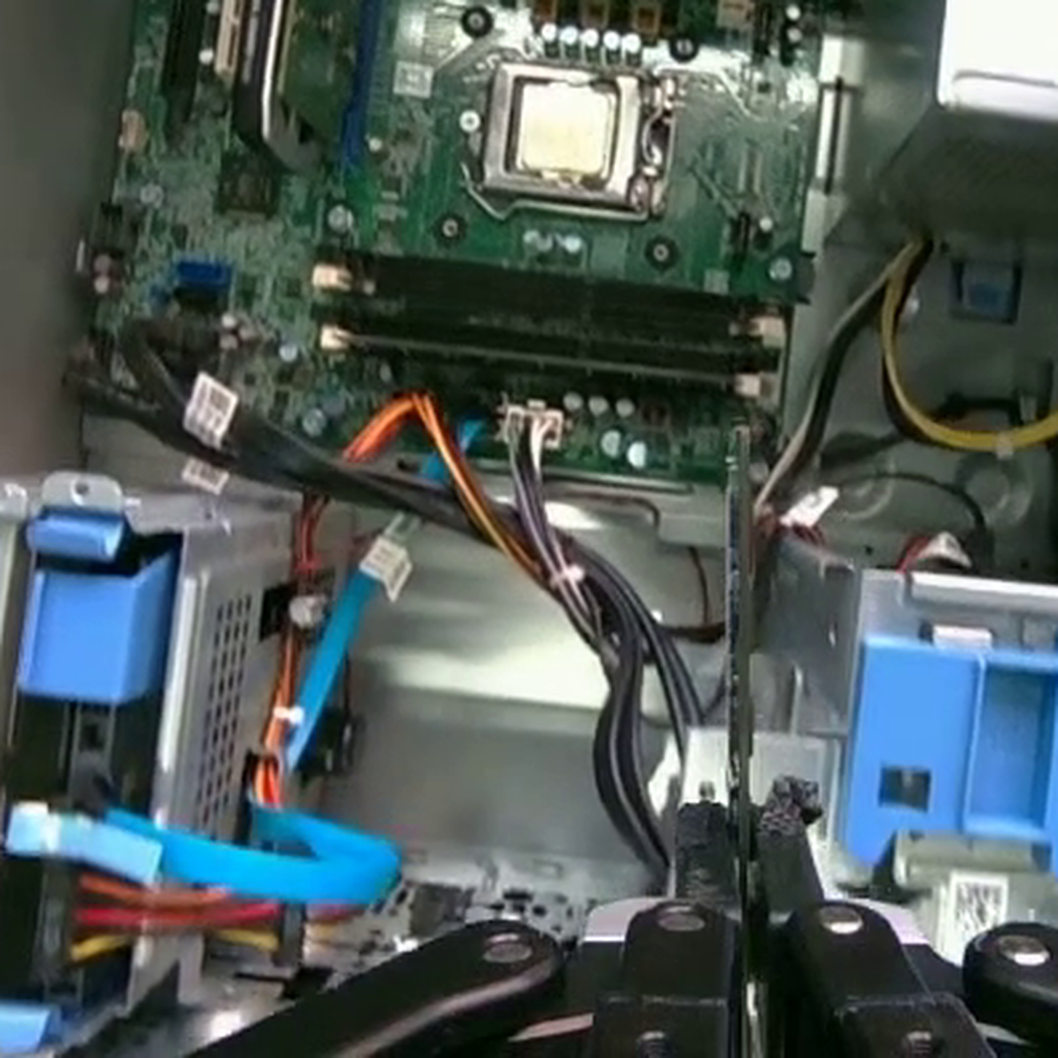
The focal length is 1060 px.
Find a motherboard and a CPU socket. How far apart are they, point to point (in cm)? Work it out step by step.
Motherboard: at (469, 139), depth ≈ 37.2 cm
CPU socket: at (575, 139), depth ≈ 37.1 cm
Gap in the image plane ≈ 3.8 cm
Depth gap = 37.2 - 37.1 = 0.1 cm
Total distance = √(gap in the image plane² + depth gap²) = √(3.8² + 0.1²) = 3.8 cm
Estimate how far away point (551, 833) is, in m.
0.387
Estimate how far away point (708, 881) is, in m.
0.129
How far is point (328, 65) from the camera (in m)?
0.336
